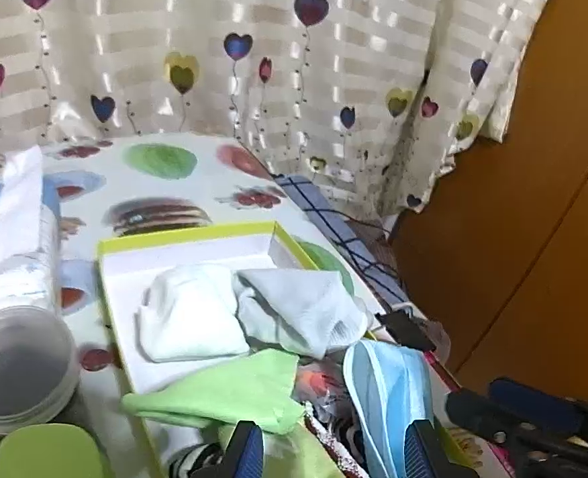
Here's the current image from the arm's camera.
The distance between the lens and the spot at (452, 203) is 100.1 centimetres.
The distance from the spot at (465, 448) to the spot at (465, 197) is 83.2 centimetres.
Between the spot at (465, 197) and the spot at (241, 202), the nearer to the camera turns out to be the spot at (241, 202).
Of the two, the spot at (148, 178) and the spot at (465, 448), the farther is the spot at (148, 178).
